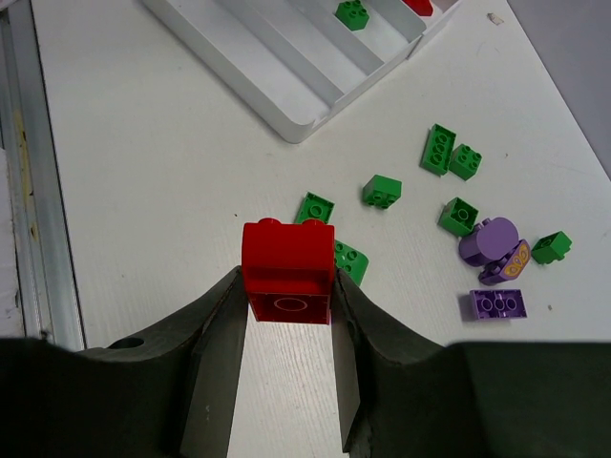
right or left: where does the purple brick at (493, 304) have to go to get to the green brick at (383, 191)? left
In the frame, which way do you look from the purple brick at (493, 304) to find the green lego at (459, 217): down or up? up
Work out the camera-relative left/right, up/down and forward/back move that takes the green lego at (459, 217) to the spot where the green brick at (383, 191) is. 9.3cm left, 2.6cm up, 2.8cm back
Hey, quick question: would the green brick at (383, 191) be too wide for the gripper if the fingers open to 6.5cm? no
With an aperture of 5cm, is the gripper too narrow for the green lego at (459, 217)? no
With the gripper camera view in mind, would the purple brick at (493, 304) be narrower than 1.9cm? no
